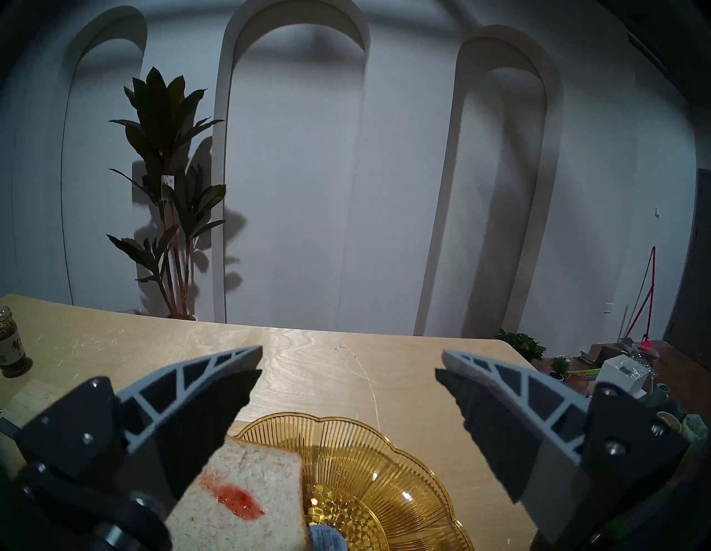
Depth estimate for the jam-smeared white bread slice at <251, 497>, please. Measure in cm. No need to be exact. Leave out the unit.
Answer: 17
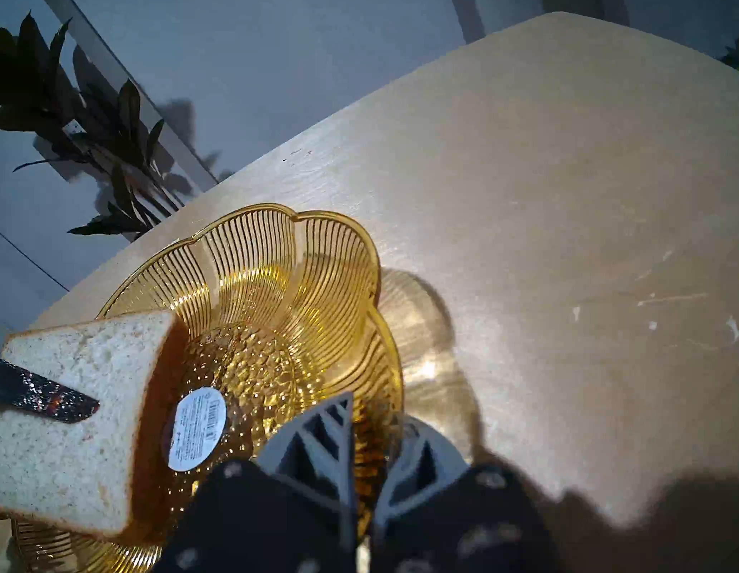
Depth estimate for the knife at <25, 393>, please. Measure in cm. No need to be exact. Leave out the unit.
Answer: 15
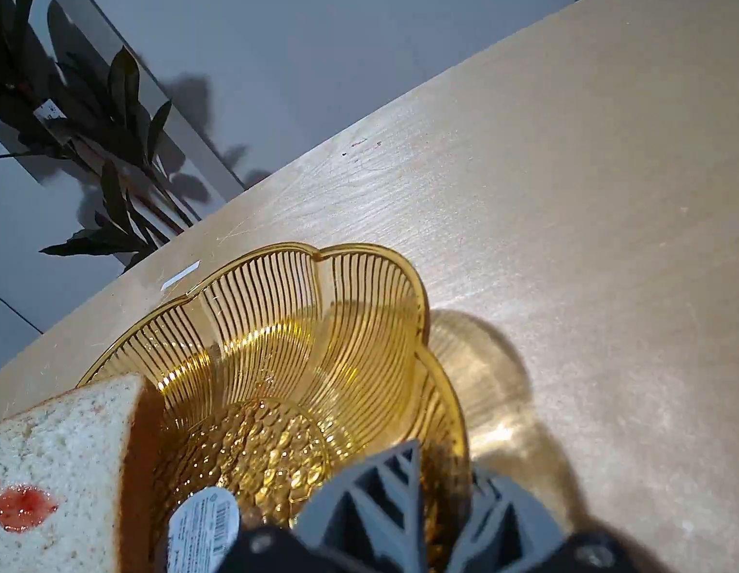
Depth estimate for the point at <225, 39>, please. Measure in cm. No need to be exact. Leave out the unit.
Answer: 156
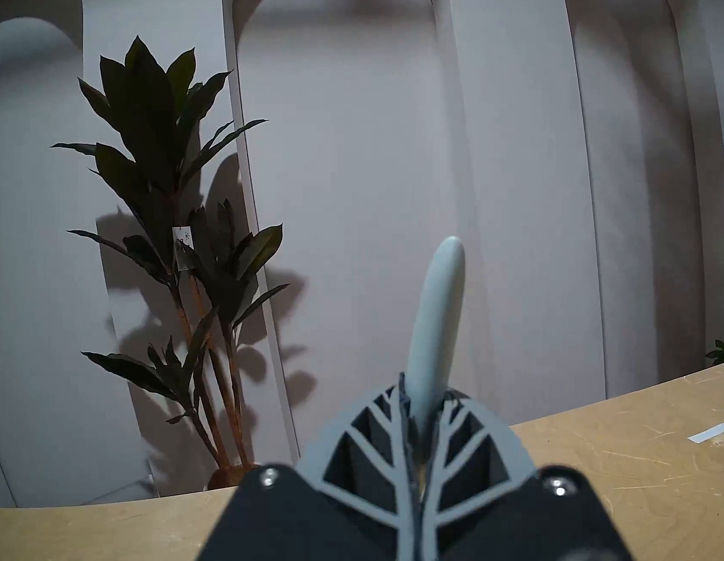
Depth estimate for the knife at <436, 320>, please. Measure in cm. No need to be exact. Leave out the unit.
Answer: 11
